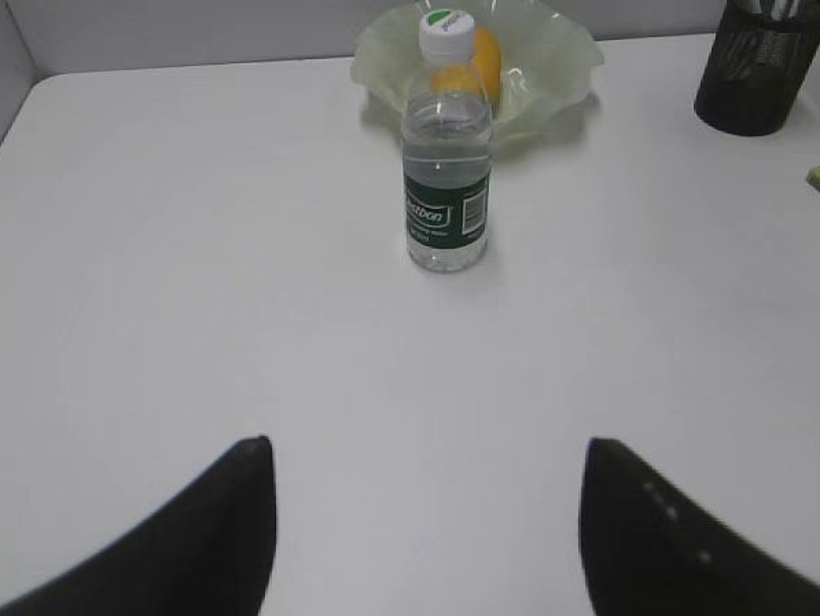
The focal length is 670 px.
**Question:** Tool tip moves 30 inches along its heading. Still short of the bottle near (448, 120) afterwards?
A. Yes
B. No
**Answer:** B.

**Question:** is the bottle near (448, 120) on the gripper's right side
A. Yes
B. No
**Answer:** A.

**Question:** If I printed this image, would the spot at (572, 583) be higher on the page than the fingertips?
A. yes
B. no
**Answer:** B.

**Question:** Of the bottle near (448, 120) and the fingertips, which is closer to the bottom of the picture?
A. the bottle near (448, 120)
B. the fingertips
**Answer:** B.

